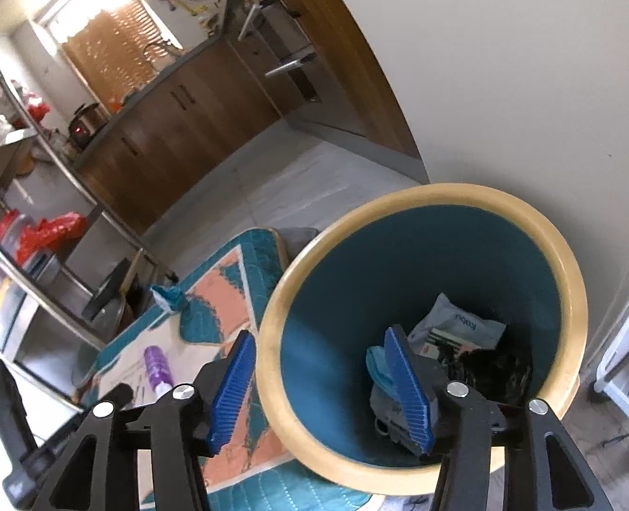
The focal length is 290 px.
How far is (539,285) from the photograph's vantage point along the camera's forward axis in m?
0.178

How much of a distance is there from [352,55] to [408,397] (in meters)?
0.614

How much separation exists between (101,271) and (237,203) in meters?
0.760

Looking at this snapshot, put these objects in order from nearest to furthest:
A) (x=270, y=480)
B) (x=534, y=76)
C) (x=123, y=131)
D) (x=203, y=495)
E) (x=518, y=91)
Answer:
(x=203, y=495)
(x=534, y=76)
(x=518, y=91)
(x=270, y=480)
(x=123, y=131)

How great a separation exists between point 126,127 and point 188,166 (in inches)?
19.07

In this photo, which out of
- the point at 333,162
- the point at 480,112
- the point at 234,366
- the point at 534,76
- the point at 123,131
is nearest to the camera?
the point at 234,366

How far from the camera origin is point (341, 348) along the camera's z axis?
0.318 m

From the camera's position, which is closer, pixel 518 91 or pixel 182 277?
pixel 518 91

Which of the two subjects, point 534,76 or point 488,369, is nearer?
point 534,76

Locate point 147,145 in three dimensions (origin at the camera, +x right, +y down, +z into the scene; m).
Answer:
(-0.994, -0.660, 1.433)

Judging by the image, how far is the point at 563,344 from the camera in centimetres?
11.4

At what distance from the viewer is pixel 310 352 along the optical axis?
0.894 ft

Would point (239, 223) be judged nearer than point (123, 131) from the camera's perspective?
Yes

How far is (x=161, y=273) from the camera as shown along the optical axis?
3.296 ft

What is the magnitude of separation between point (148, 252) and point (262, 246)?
799 millimetres

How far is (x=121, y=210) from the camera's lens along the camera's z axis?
1564 mm

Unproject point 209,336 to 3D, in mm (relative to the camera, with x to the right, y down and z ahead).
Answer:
(-133, 102, 341)

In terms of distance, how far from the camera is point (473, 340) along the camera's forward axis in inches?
11.72

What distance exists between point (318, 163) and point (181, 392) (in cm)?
111.0

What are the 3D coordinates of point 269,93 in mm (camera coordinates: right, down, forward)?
(-260, -931, 1464)

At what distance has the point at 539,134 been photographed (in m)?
0.153

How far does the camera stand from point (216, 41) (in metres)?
1.256

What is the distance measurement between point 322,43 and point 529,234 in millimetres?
624
